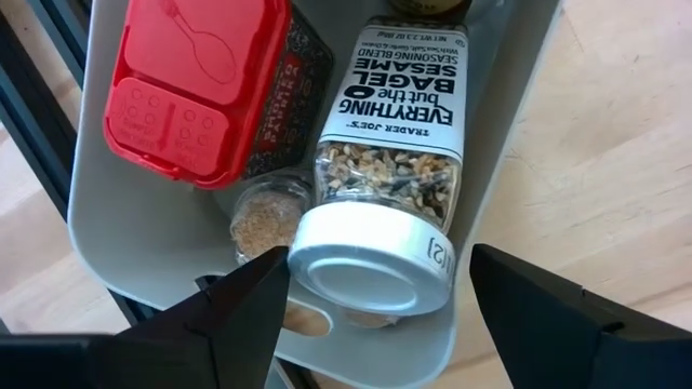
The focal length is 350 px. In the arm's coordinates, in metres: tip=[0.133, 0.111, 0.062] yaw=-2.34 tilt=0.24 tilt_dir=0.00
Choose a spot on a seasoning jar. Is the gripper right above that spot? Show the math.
Seasoning jar: pixel (373, 258)
Where the gripper would land: (381, 258)
Offset right in the image ≈ -0.001 m
Offset up in the image ≈ 0.008 m
Image right, in the arm's axes = (cos(yaw), sin(yaw)) = (cos(-2.34), sin(-2.34)) = (-0.696, -0.718)
Image up, in the arm's axes = (-sin(yaw), cos(yaw)) = (0.718, -0.696)
Move = offset right · image right + offset up · image up = -0.001 · (-0.696, -0.718) + 0.008 · (0.718, -0.696) = (0.006, -0.005) m
New position = tip + move = (0.133, 0.111) + (0.006, -0.005) = (0.139, 0.106) m
Distance to move = √(0.006² + (-0.005)²) = 0.008 m
Lined up (within 0.02 m)? 0.008 < 0.02, so yes
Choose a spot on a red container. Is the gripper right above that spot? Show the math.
Red container: pixel (224, 64)
Where the gripper would land: (381, 258)
Offset right in the image ≈ -0.046 m
Offset up in the image ≈ 0.059 m
Image right, in the arm's axes = (cos(yaw), sin(yaw)) = (cos(-2.34), sin(-2.34)) = (-0.696, -0.718)
Image up, in the arm's axes = (-sin(yaw), cos(yaw)) = (0.718, -0.696)
Move = offset right · image right + offset up · image up = -0.046 · (-0.696, -0.718) + 0.059 · (0.718, -0.696) = (0.074, -0.008) m
New position = tip + move = (0.133, 0.111) + (0.074, -0.008) = (0.207, 0.103) m
Distance to move = √(0.074² + (-0.008)²) = 0.074 m
Lined up (within 0.02 m)? 0.074 ≥ 0.02, so no
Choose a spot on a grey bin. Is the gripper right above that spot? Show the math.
Grey bin: pixel (147, 223)
Where the gripper would land: (381, 258)
Offset right in the image ≈ -0.100 m
Offset up in the image ≈ 0.002 m
Image right, in the arm's axes = (cos(yaw), sin(yaw)) = (cos(-2.34), sin(-2.34)) = (-0.696, -0.718)
Image up, in the arm's axes = (-sin(yaw), cos(yaw)) = (0.718, -0.696)
Move = offset right · image right + offset up · image up = -0.100 · (-0.696, -0.718) + 0.002 · (0.718, -0.696) = (0.071, 0.070) m
New position = tip + move = (0.133, 0.111) + (0.071, 0.070) = (0.204, 0.181) m
Distance to move = √(0.071² + 0.070²) = 0.100 m
Lined up (within 0.02 m)? 0.100 ≥ 0.02, so no
